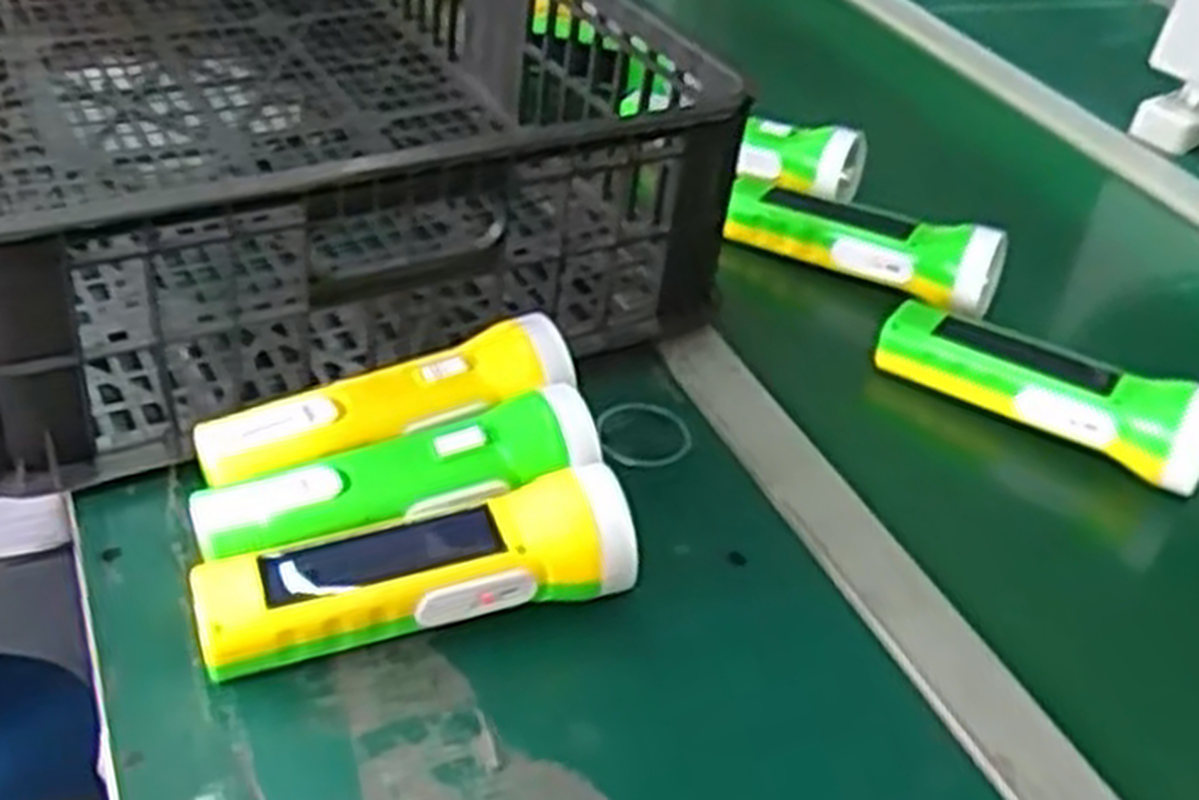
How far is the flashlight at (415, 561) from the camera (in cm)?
50.2
